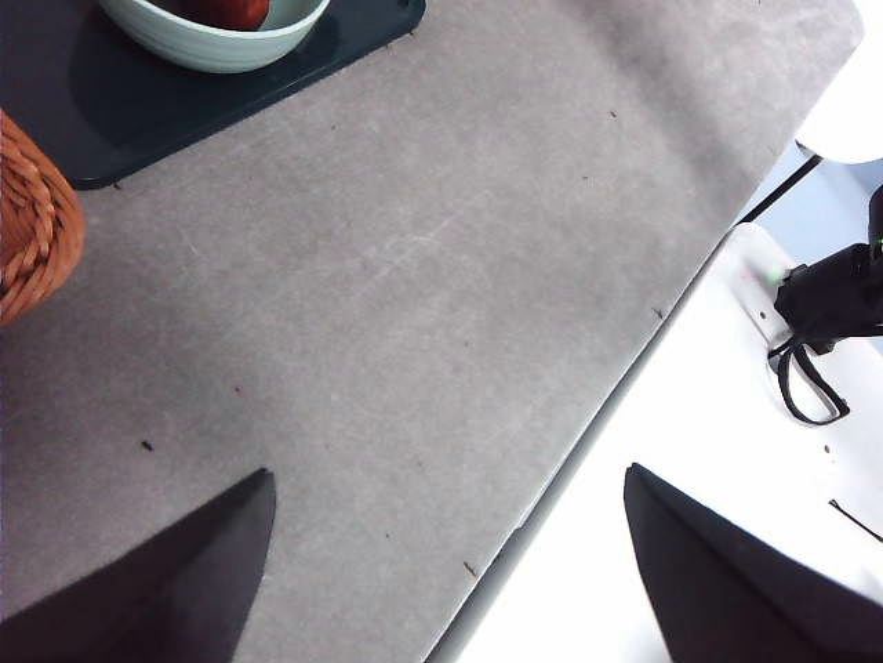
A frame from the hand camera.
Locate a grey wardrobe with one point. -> No grey wardrobe visible.
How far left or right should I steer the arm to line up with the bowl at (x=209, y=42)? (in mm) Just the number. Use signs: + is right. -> -110
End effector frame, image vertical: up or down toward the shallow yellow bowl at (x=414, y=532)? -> Can't see any shallow yellow bowl.
